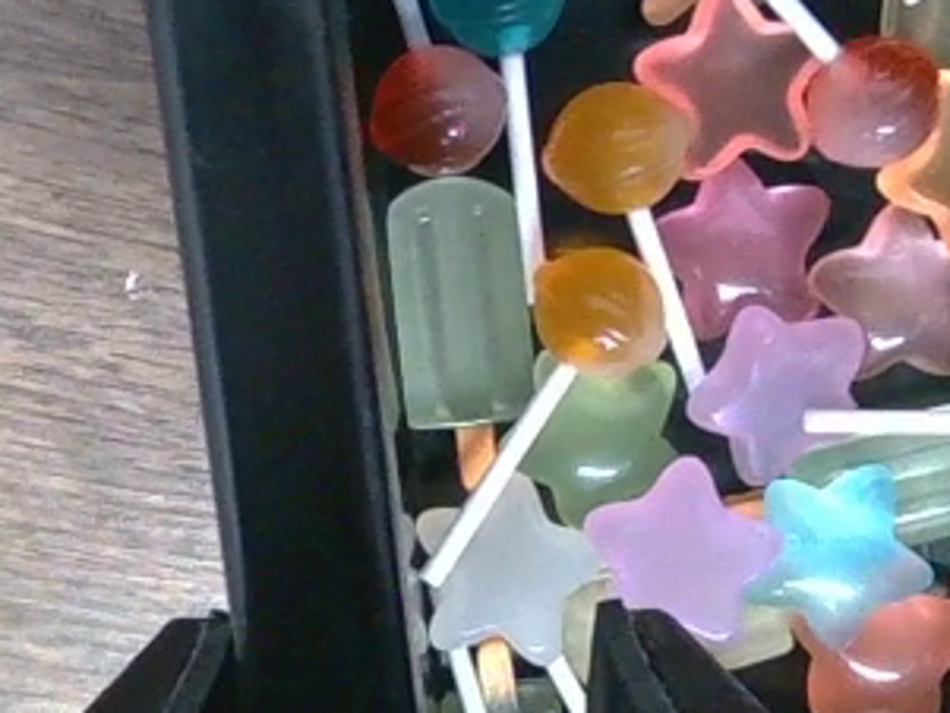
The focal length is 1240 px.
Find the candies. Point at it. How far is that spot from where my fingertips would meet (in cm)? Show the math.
Where the fingertips would meet: pixel (424, 685), depth: about 9.5 cm
Candies: pixel (784, 288), depth: about 14.3 cm
Ahead = object depth - fingertip depth = 14.3 - 9.5 = 4.8 cm
Right of the fingertips: about 4.2 cm
Down from the fingertips: about -2.8 cm
Straight-line distance = sqrt(ahead^2 + right^2 + down^2) = sqrt(4.8^2 + 4.2^2 + (-2.8)^2) = 7.0 cm
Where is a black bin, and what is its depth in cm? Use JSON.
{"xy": [250, 260], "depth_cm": 7.0}
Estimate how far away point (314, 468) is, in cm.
7.3
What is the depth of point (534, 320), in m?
0.139
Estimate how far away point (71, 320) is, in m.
0.146
